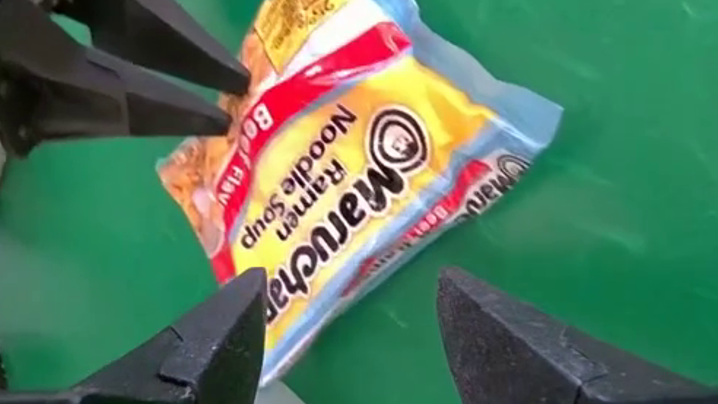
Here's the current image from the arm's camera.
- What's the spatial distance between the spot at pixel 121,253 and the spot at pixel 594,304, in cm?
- 25.0 cm
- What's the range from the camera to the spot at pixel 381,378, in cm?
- 18.6 cm
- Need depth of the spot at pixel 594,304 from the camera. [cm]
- 15.2 cm
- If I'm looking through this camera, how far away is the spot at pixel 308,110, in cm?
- 17.2 cm
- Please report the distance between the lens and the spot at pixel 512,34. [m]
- 0.167 m
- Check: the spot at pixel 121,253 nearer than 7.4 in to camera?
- No
